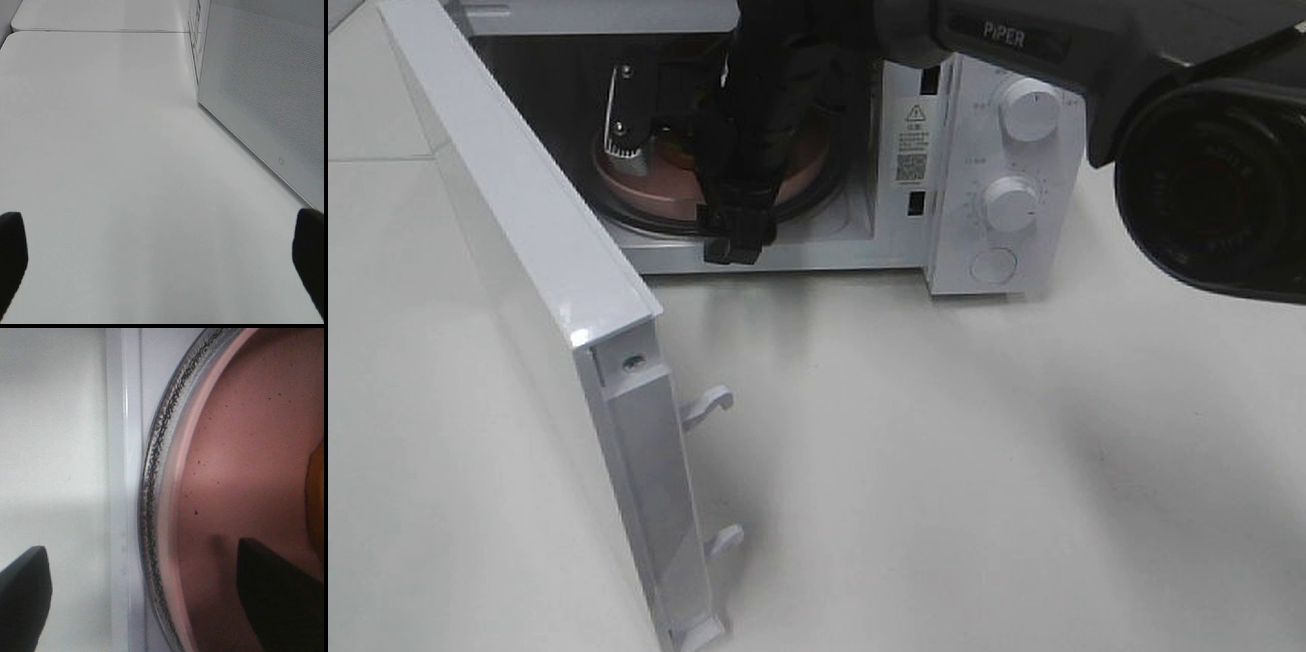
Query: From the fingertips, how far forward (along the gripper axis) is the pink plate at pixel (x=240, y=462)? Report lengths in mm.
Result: Roughly 50 millimeters
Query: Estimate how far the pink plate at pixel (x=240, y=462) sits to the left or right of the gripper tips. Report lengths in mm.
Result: 49 millimeters to the right
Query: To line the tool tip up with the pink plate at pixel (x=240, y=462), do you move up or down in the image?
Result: Up
